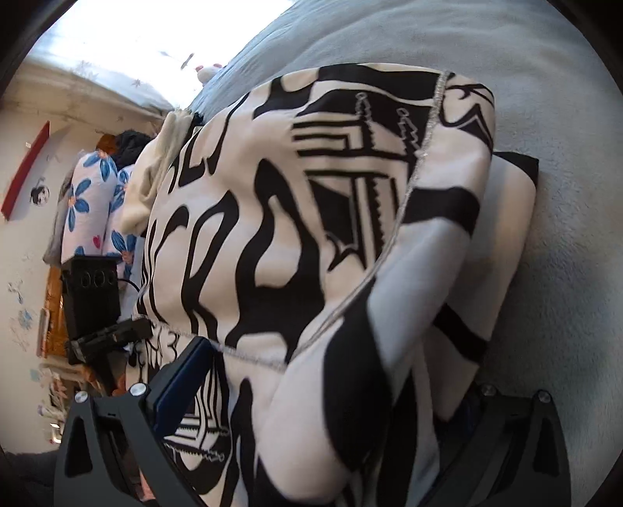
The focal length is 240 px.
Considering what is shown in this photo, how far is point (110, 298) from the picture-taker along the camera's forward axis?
0.189 meters

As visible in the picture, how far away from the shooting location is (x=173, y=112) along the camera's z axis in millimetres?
428

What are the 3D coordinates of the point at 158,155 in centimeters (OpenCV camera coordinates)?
(-34.2, -25.5, 40.9)

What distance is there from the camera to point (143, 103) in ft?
3.016

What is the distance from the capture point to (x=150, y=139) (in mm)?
1001

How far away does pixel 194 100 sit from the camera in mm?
895

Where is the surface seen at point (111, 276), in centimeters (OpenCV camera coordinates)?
(-21.3, 0.7, 18.9)

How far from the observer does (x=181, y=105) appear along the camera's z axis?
1071mm

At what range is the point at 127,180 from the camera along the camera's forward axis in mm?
833

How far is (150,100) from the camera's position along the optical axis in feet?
3.059

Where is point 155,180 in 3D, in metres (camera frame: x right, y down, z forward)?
(-0.337, -0.190, 0.409)

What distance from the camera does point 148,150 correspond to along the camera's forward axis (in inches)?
20.59
